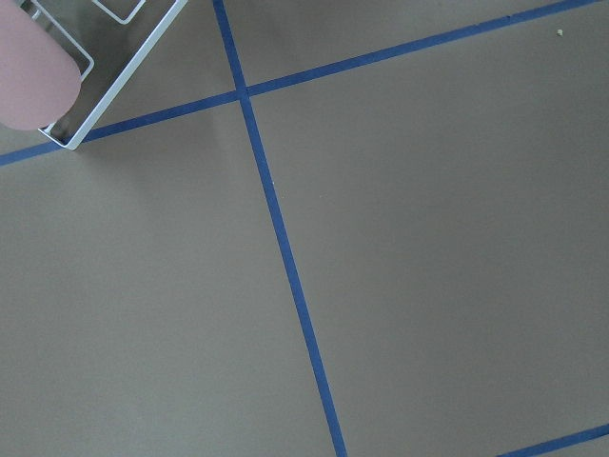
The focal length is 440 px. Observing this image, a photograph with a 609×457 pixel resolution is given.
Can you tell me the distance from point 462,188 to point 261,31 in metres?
0.245

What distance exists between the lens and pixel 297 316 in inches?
16.54

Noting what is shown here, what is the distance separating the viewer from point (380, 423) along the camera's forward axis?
418 millimetres

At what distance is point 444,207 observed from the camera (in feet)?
1.384

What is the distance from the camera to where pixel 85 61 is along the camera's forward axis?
41.8cm

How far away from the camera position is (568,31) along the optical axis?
1.393ft

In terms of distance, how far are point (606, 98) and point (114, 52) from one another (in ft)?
1.552

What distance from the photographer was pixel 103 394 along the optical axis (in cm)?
41.9

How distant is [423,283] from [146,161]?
289 mm

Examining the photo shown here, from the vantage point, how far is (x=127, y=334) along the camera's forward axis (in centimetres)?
42.0

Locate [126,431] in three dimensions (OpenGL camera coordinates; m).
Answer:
(-0.169, -0.190, -0.418)

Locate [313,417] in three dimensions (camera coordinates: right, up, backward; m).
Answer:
(0.008, -0.176, -0.418)

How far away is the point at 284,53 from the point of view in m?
0.425

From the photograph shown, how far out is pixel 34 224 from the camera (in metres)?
0.421

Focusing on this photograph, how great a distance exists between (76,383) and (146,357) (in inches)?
2.77

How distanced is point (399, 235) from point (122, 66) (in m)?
0.309

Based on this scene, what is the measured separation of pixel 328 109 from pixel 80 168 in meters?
0.243

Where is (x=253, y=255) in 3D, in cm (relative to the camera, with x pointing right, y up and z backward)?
(-4.9, -2.3, -42.1)
